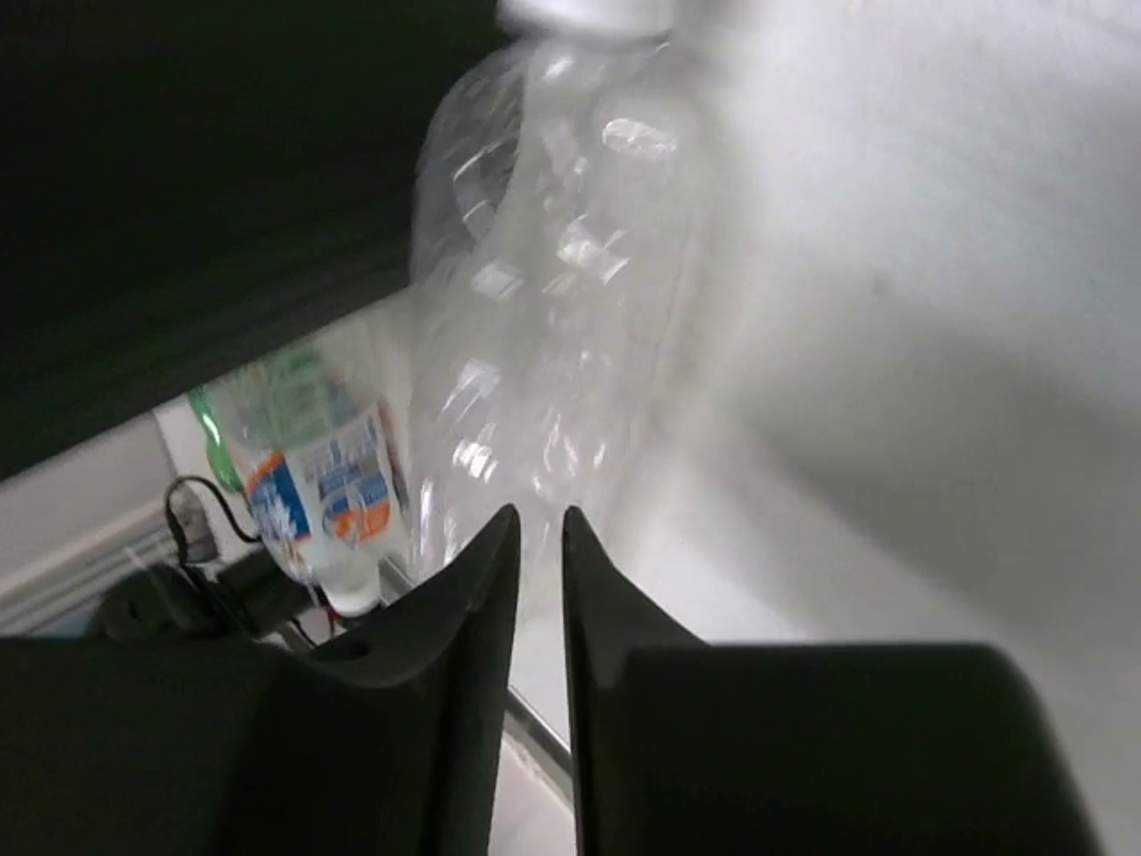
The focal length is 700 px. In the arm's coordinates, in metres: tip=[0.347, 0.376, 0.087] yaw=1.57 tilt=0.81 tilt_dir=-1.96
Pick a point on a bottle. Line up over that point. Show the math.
Bottle: pixel (560, 188)
Where the gripper would land: (732, 392)
Offset right in the picture ≈ -0.052 m
Offset up in the picture ≈ 0.048 m
Picture right, in the arm's axes = (cos(yaw), sin(yaw)) = (cos(1.57), sin(1.57)) = (0.001, 1.000)
Picture up, in the arm's axes = (-sin(yaw), cos(yaw)) = (-1.000, 0.001)
Move = offset right · picture right + offset up · picture up = -0.052 · (0.001, 1.000) + 0.048 · (-1.000, 0.001) = (-0.048, -0.052) m
Target = tip + move = (0.347, 0.376) + (-0.048, -0.052) = (0.299, 0.324) m
Length of the move = √((-0.048)² + (-0.052)²) = 0.071 m
Lined up before the move (within 0.02 m)? 0.071 ≥ 0.02, so no
